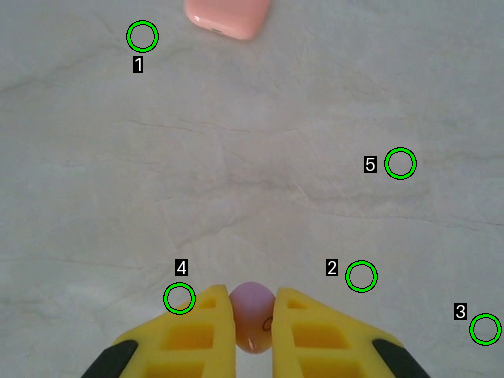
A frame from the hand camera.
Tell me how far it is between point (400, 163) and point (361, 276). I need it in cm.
9.3 cm.
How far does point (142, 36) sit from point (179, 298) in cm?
21.4 cm.
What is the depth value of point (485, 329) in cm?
23.8 cm.
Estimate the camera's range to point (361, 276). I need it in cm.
24.3 cm.
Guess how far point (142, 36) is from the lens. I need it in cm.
24.5 cm.
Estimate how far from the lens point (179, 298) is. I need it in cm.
25.5 cm.
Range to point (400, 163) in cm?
23.6 cm.
